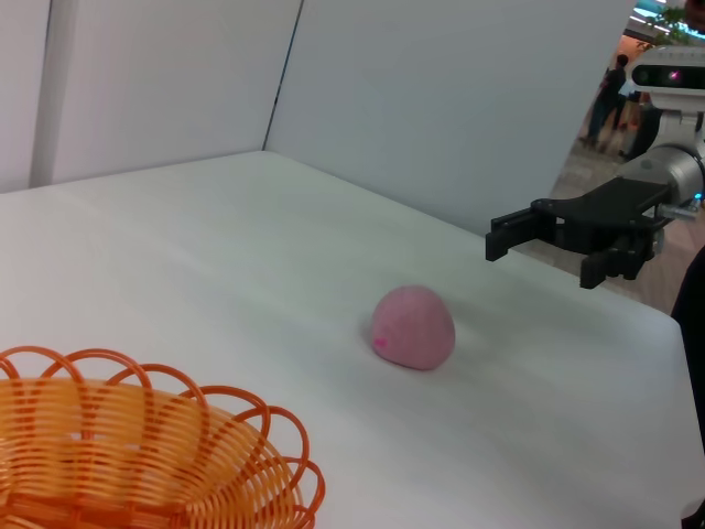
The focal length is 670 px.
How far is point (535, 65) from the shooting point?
84.0 cm

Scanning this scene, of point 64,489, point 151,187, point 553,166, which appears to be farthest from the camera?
point 553,166

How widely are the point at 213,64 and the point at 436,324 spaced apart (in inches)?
17.74

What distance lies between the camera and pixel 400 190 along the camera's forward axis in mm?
940

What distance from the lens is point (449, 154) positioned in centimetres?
90.4

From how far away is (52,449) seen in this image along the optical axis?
0.306 meters

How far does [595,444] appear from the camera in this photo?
0.490m

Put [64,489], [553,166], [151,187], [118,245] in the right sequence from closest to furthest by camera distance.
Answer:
[64,489] → [118,245] → [151,187] → [553,166]

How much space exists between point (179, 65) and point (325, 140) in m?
0.278

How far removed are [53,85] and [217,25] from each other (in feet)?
0.768

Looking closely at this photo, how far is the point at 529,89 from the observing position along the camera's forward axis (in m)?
0.851

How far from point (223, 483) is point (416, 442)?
0.489ft

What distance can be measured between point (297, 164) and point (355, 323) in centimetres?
45.0

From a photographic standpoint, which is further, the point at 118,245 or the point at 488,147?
the point at 488,147

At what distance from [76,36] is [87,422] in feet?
1.290

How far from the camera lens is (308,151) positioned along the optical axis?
96.4 centimetres

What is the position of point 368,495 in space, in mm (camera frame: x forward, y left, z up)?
(368, -13, -125)

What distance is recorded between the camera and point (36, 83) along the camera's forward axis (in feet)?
1.849

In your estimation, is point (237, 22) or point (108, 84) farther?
point (237, 22)

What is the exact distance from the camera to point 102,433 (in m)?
0.316

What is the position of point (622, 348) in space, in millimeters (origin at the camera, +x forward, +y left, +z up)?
(676, -277, -82)

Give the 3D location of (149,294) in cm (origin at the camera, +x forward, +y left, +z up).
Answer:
(49.7, 14.4, -2.0)

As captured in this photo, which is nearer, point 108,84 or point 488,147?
point 108,84
